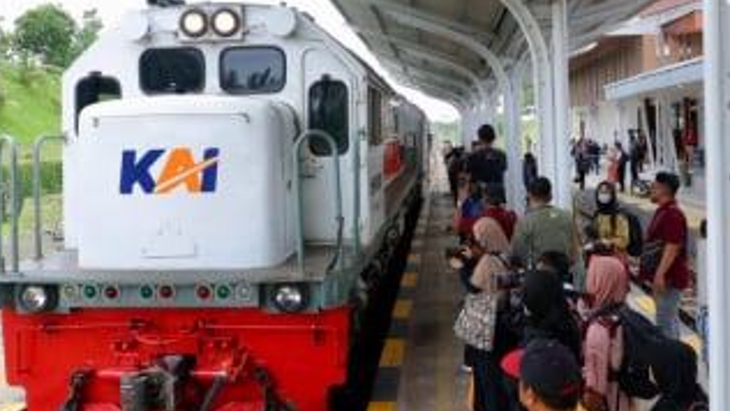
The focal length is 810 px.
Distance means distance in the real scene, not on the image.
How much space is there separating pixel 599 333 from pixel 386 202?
186 inches

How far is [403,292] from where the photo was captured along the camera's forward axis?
1034 centimetres

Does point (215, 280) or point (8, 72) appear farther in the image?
point (8, 72)

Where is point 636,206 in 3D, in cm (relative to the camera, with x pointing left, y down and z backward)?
(-615, 3, -1769)

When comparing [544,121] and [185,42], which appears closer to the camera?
[185,42]

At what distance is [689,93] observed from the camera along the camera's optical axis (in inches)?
742

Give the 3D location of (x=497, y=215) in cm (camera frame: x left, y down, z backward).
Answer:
(-111, 8, -660)

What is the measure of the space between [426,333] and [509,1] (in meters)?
3.59

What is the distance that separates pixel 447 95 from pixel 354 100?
2715cm

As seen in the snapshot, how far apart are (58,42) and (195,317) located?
6061 centimetres

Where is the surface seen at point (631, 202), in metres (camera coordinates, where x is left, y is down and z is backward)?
(-6.68, -0.09, -19.55)

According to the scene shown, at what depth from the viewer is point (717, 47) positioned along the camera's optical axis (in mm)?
2909

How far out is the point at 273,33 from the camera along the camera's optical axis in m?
6.15

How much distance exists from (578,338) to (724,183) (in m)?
1.46

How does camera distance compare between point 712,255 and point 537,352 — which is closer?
point 537,352

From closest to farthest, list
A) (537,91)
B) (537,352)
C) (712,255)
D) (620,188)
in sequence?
(537,352), (712,255), (537,91), (620,188)

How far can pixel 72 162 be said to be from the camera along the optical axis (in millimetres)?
5911

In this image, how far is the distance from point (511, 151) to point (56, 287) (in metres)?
9.86

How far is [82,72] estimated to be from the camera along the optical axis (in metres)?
6.31

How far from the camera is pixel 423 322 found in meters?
8.71

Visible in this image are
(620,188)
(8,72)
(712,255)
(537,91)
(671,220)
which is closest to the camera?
(712,255)

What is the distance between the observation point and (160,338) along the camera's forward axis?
5155mm

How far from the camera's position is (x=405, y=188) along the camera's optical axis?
11.8 m
